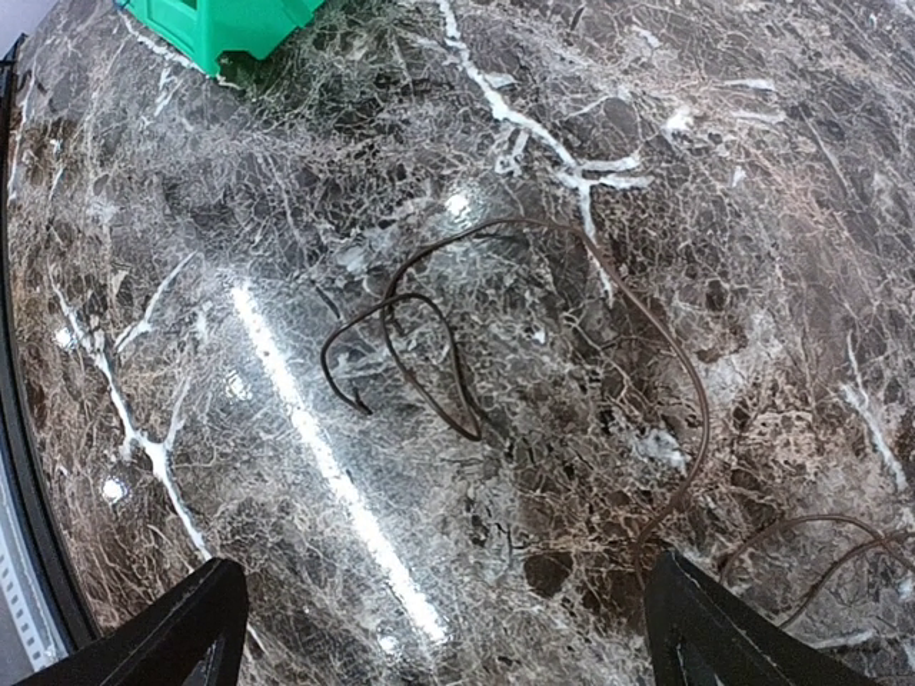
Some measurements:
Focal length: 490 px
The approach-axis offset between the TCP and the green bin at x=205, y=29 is 6.5 inches.
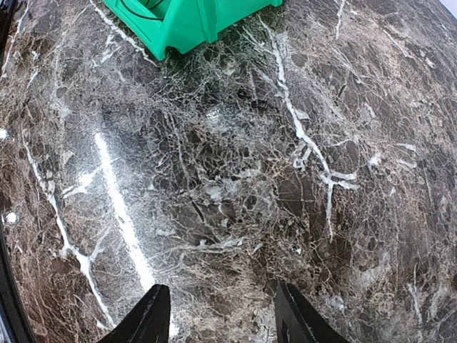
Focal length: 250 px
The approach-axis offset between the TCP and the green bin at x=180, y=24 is 5.8 inches.
